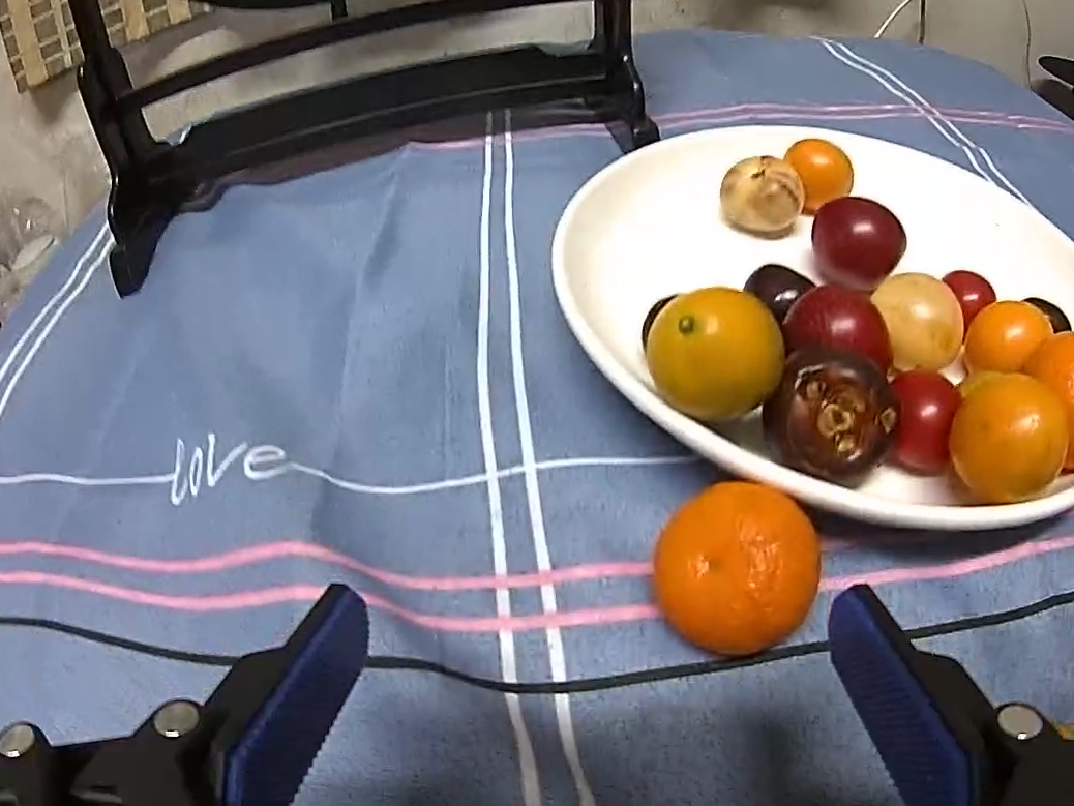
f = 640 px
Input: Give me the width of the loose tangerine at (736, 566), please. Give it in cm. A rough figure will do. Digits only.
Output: 4
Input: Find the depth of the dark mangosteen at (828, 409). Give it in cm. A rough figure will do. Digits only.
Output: 17
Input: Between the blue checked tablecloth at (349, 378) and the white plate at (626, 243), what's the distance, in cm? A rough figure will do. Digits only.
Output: 13
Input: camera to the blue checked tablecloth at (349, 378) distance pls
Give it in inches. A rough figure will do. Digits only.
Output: 10
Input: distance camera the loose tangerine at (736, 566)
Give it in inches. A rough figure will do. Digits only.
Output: 6
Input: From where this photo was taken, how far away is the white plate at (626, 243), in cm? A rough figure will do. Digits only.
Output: 27
